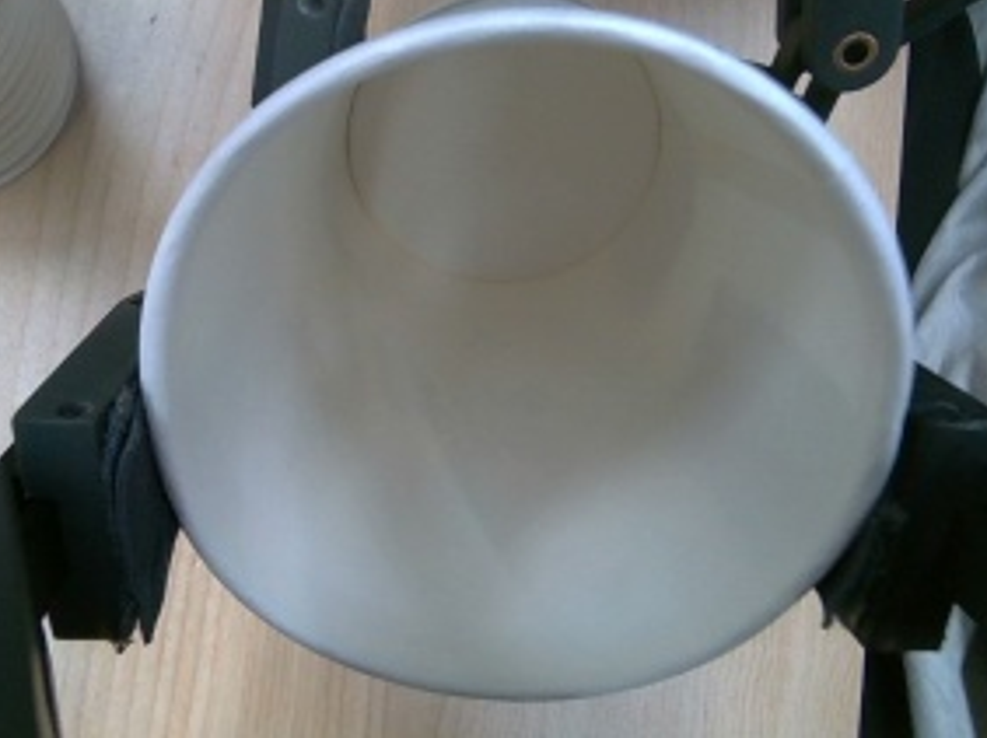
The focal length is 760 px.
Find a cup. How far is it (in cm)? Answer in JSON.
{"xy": [526, 348], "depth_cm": 12.9}
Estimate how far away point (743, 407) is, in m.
0.09
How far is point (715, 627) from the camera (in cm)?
8.2
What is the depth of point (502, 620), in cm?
9.3
